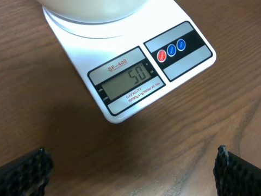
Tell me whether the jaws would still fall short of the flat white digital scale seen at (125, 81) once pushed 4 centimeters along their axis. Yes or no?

Yes

